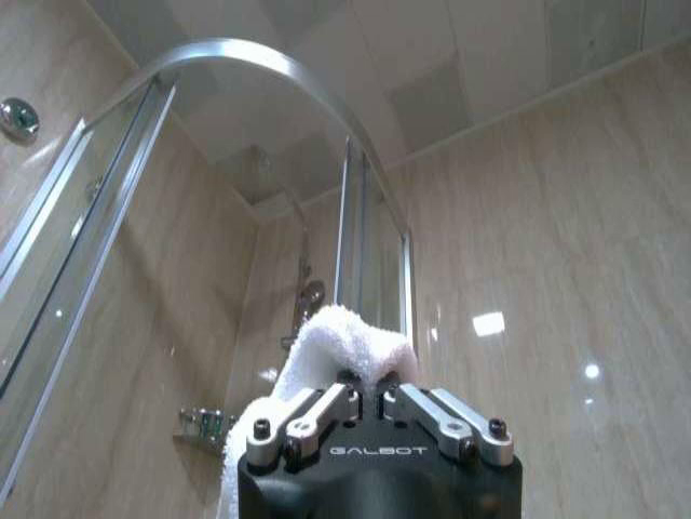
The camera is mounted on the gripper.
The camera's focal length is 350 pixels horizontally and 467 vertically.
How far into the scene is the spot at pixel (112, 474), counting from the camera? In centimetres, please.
105.4 centimetres
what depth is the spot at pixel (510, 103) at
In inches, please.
54.1 inches
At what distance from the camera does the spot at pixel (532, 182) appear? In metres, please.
1.227 metres
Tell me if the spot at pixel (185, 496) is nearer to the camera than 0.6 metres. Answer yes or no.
No
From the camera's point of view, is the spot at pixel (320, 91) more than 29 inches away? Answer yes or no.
Yes
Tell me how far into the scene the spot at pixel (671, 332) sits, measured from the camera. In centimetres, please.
86.6 centimetres
